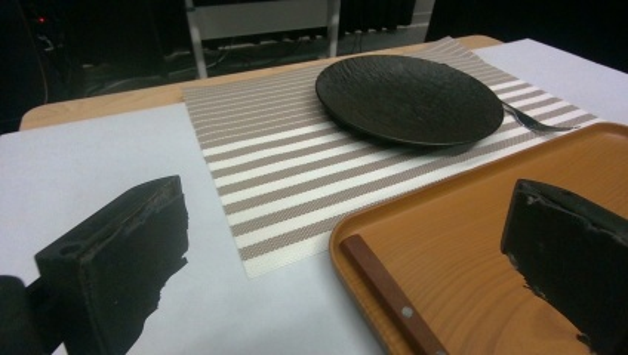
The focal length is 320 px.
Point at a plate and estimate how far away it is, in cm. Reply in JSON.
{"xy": [400, 98], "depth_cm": 38.2}
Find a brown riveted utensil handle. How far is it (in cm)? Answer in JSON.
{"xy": [415, 329], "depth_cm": 17.7}
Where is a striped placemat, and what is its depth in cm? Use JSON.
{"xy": [299, 173], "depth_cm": 28.8}
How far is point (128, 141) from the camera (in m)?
0.314
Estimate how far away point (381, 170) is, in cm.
29.5
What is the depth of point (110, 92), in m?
1.684
